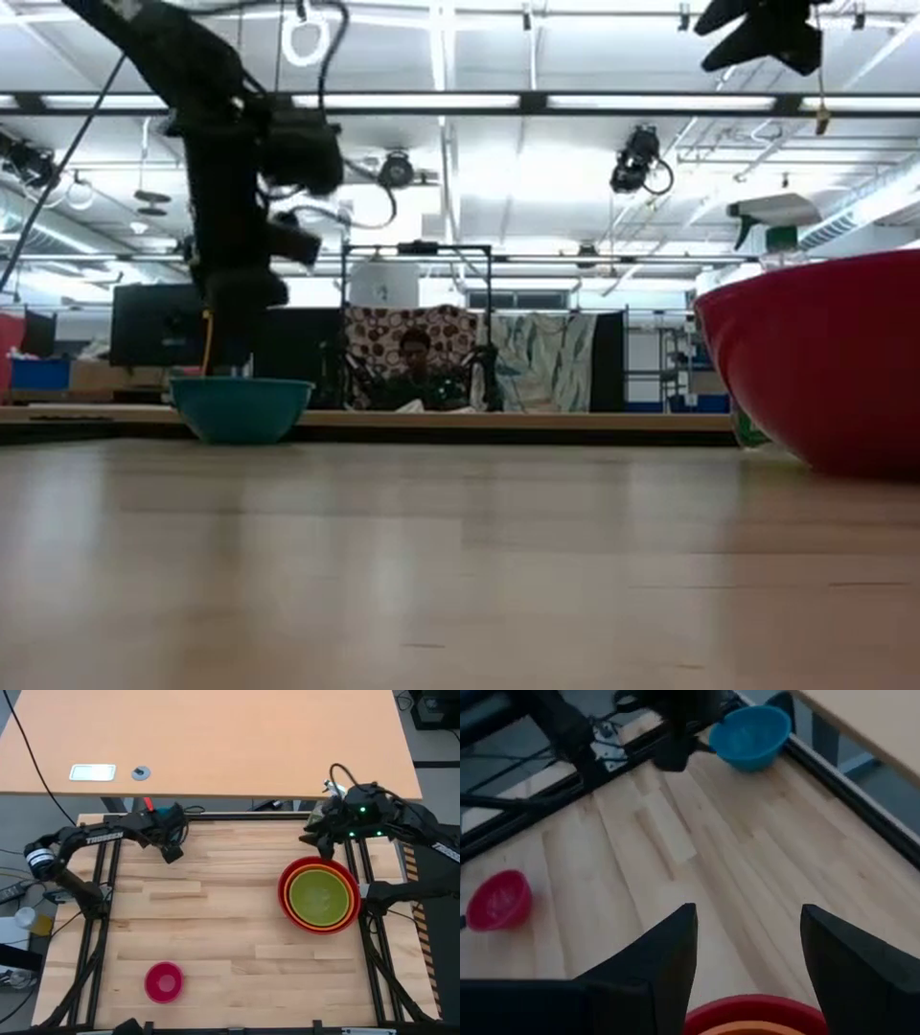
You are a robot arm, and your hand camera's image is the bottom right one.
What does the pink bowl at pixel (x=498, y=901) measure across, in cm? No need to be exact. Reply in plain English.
To fit around the pink bowl at pixel (x=498, y=901), the fingers should spread 11cm.
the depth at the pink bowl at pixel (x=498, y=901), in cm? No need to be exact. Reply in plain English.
Relative to the camera, the pink bowl at pixel (x=498, y=901) sits at a depth of 58cm.
